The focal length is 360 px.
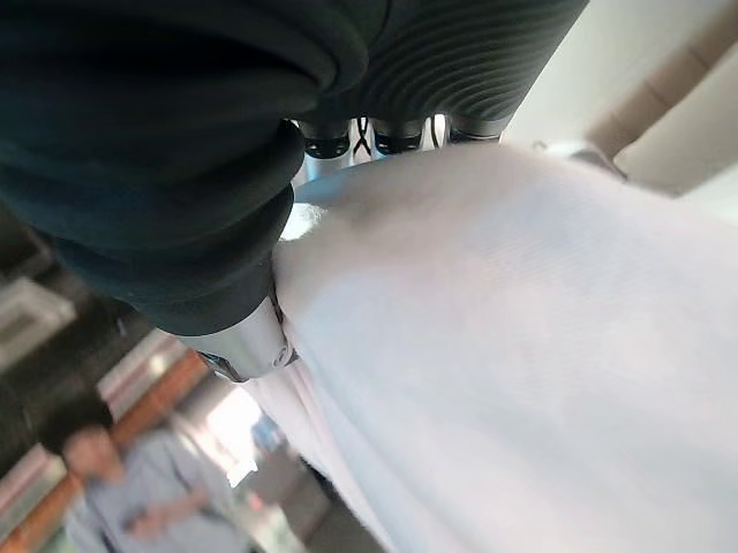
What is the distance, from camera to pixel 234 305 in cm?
7.8

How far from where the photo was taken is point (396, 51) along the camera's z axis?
72mm

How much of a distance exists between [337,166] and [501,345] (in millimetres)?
80

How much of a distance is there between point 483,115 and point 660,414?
0.265 feet

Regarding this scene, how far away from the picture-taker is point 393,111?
91 mm

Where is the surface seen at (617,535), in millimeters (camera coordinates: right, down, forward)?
(56, 51, 77)

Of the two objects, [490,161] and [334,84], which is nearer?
[334,84]

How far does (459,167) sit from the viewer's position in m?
0.104

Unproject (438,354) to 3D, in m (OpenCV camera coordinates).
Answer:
(0.021, 0.014, 0.088)

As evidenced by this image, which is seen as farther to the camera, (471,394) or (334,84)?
(471,394)

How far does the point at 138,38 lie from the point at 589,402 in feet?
0.336

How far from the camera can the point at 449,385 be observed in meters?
0.087

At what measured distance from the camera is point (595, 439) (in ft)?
0.265

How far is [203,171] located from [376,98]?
2.05 inches

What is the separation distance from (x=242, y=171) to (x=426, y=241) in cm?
5.4

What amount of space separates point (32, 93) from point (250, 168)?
26mm

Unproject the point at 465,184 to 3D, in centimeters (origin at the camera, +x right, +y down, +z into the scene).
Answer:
(3.2, -3.1, 10.2)

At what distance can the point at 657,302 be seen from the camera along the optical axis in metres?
0.087

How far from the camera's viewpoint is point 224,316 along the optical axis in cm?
7.8

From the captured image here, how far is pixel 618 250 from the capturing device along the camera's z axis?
0.091 meters
